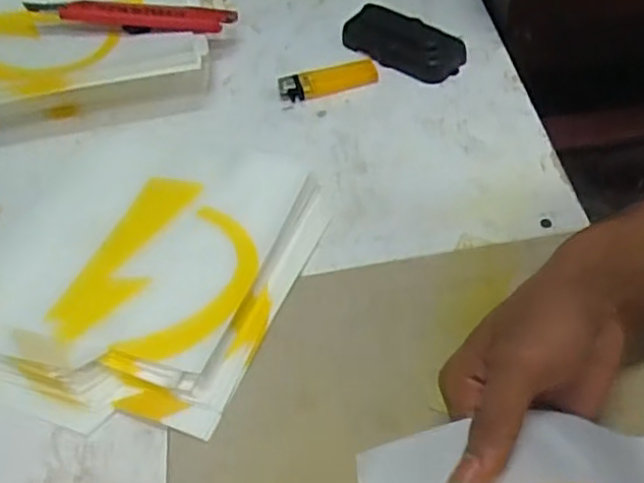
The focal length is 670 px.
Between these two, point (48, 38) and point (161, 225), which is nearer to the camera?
point (161, 225)

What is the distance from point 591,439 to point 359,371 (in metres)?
0.13

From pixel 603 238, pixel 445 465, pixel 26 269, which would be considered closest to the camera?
pixel 445 465

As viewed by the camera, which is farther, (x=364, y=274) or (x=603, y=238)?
(x=364, y=274)

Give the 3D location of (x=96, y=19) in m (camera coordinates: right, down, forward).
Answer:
(-0.181, -0.180, 0.562)

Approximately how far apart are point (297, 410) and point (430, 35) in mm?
333

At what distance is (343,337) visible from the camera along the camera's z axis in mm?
393

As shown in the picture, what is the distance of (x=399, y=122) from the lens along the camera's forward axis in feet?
1.70

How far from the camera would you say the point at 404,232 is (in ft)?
1.47

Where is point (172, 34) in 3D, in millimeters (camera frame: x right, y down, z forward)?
(-119, -167, 551)

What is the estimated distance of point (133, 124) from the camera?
0.54 meters

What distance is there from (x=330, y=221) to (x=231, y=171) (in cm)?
8.1

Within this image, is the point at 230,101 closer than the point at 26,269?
No

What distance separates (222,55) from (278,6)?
0.282 feet

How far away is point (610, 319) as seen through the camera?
1.045 feet

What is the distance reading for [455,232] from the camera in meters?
0.44

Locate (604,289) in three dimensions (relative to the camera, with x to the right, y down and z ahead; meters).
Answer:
(0.140, 0.024, 0.319)

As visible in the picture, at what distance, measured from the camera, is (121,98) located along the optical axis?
0.54 meters

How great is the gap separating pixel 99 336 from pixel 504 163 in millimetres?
293

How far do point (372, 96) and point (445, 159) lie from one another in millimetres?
95

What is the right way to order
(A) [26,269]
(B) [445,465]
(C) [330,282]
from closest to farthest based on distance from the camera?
(B) [445,465]
(C) [330,282]
(A) [26,269]

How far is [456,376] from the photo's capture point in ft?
1.05

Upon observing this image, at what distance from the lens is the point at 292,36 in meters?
0.61
